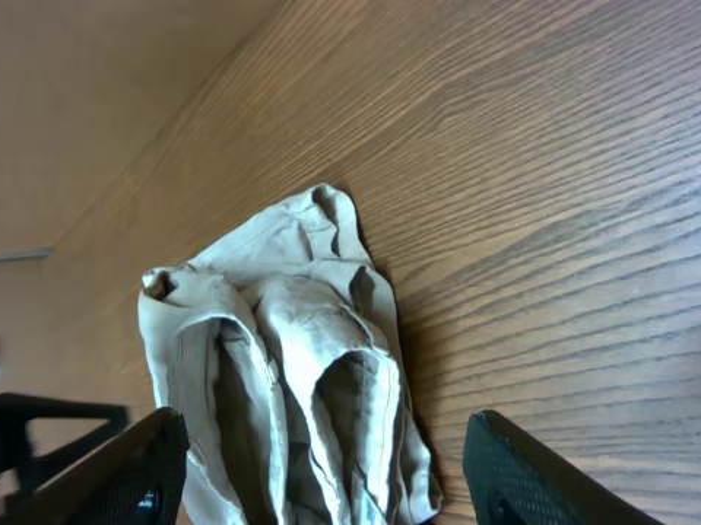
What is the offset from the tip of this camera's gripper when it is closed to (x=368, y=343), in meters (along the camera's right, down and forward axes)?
(0.015, 0.011, 0.172)

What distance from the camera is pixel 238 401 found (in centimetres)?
32.1

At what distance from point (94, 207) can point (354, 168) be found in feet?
1.790

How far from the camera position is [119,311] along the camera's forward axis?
657 millimetres

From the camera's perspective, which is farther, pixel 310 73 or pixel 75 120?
pixel 75 120

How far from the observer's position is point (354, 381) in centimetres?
30.3

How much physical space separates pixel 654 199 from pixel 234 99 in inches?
14.19

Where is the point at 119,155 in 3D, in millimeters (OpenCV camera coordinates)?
(-296, -137, 586)

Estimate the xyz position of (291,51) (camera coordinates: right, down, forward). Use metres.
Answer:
(-0.050, -0.176, 0.390)

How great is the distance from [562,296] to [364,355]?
0.115m

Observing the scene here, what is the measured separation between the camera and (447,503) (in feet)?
0.989

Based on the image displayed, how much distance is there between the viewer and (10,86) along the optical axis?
15.95 inches

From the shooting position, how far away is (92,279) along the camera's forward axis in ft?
2.393

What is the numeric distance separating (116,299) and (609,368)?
24.87 inches

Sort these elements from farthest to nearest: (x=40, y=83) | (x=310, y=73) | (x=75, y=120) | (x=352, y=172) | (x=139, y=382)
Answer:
(x=139, y=382), (x=75, y=120), (x=40, y=83), (x=310, y=73), (x=352, y=172)

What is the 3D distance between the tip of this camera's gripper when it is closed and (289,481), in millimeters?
245

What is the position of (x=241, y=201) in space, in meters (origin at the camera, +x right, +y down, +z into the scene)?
(-0.104, -0.057, 0.444)

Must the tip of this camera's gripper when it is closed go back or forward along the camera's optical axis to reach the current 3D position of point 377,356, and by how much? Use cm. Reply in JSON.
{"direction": "forward", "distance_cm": 17.8}

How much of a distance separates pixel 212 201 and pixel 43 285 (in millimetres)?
669

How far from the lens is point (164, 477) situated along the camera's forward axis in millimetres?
84

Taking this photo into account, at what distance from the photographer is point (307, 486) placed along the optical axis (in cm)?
30.8

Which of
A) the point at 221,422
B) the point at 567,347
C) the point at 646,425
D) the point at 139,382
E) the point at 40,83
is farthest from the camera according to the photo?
the point at 139,382

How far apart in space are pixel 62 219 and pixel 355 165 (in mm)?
617

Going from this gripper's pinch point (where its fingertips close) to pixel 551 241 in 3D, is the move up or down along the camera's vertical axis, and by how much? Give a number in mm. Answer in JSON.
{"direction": "up", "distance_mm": 46}

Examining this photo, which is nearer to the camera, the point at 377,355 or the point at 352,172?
the point at 377,355

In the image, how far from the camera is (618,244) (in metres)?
0.234

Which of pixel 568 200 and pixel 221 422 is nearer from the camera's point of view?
pixel 568 200
